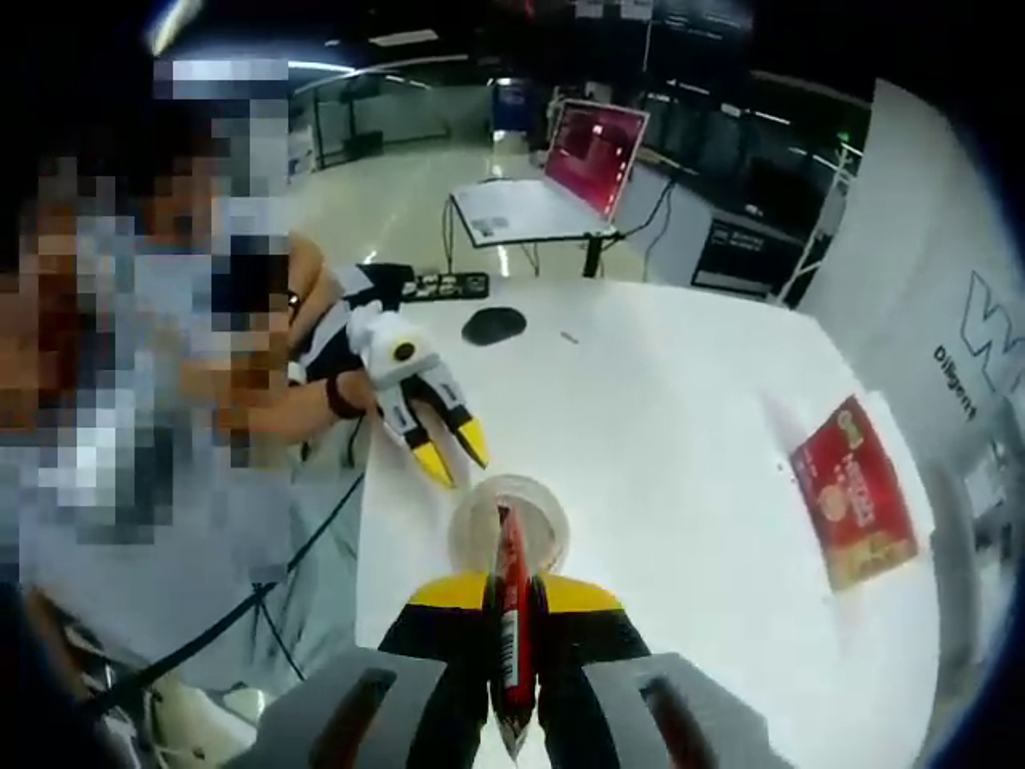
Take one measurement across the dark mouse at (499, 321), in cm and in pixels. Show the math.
Actual size ≈ 10.2 cm
Edge pixels: (463, 334), (523, 314)
Apparent size = √((523 − 463)² + (334 − 314)²) = 63 px
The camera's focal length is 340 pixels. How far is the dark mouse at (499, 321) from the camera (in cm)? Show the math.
Depth = focal length × actual size / apparent size = 340 × 10.2 / 63 = 55.0 cm
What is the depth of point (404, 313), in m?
0.545
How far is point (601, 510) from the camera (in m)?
0.357
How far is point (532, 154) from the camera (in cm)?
357.1
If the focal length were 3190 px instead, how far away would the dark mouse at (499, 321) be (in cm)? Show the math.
Depth = focal length × actual size / apparent size = 3190 × 10.2 / 63 = 516.5 cm
